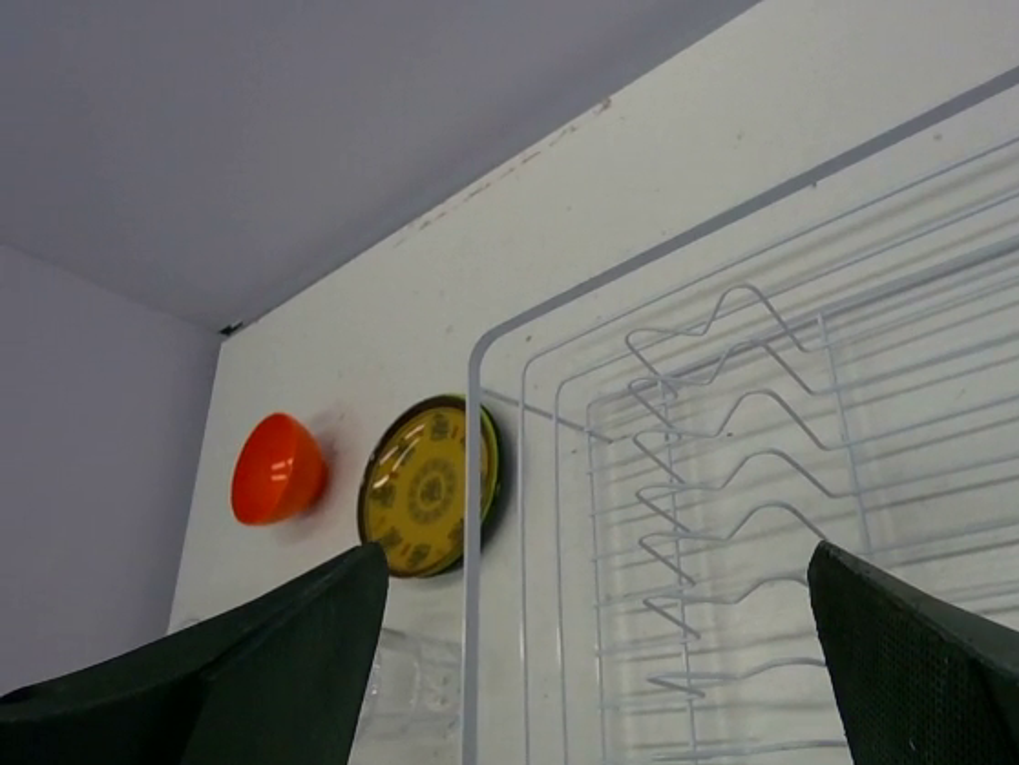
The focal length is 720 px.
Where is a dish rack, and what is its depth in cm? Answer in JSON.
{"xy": [919, 375], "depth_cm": 38.4}
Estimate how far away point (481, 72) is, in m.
0.635
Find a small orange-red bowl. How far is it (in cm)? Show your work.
Position in the image: (282, 473)
Edge pixels: (254, 525), (304, 425)
Span in the image = √((304 - 254)² + (525 - 425)²) = 112 px
Actual span ≈ 10.9 cm
Distance from the camera = focal length · actual span / span in the image = 720 · 10.9 / 112 = 70.1 cm
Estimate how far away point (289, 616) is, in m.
0.102
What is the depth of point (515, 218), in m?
0.648
